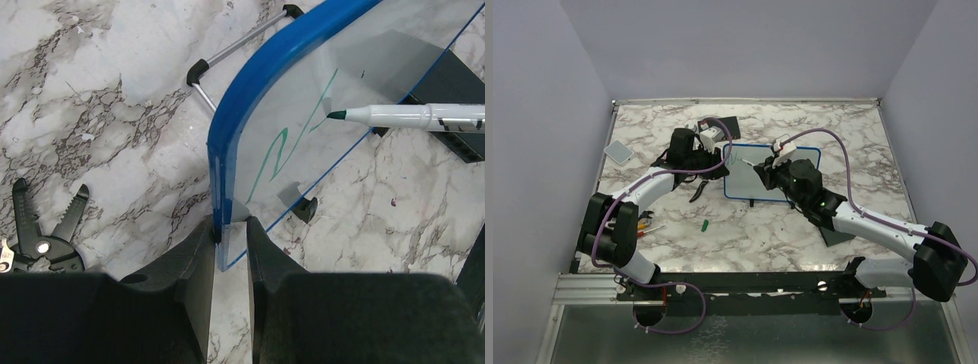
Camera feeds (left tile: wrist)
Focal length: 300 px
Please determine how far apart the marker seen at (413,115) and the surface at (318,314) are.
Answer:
10.2 cm
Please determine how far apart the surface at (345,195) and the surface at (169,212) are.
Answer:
18.4 cm
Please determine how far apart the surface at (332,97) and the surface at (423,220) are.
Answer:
31.6 cm
